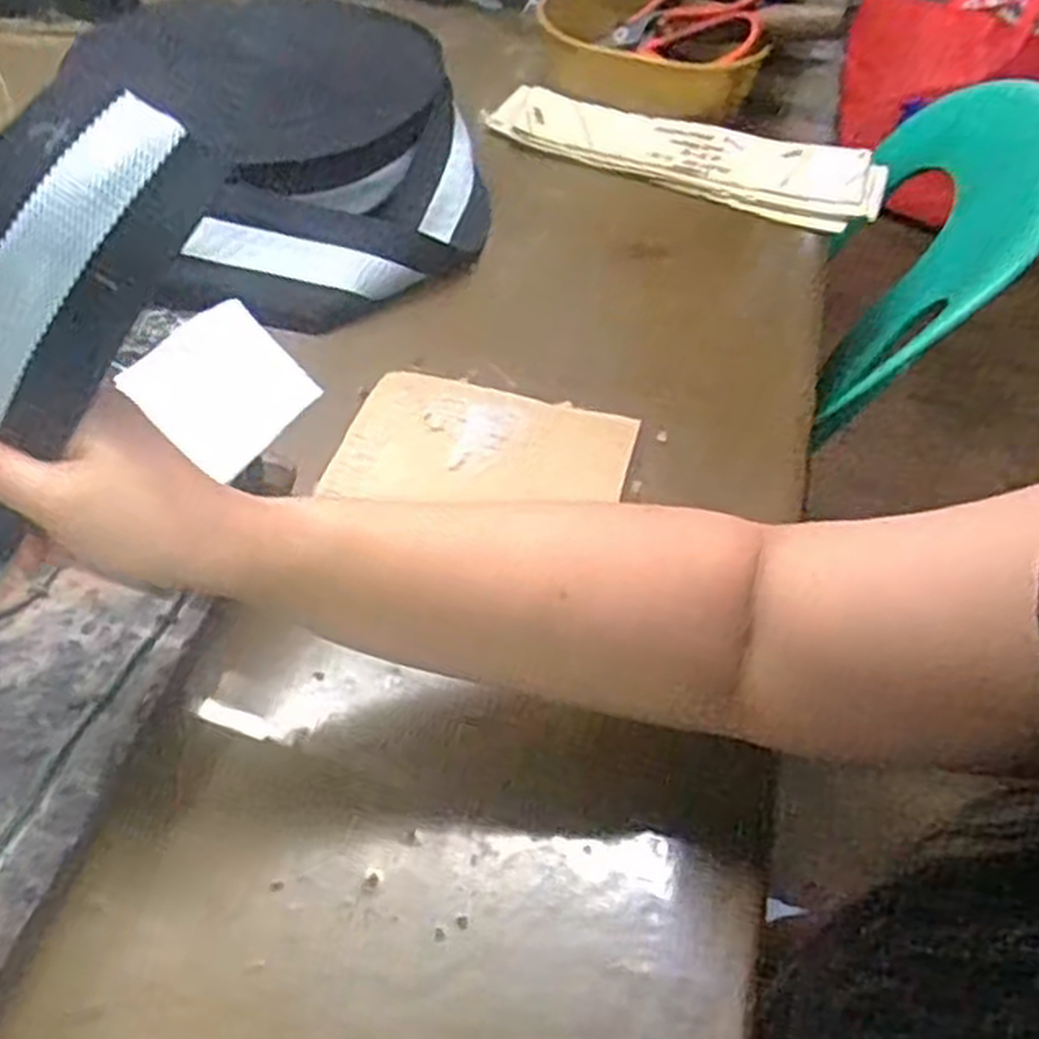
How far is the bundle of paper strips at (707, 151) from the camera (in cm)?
76.7
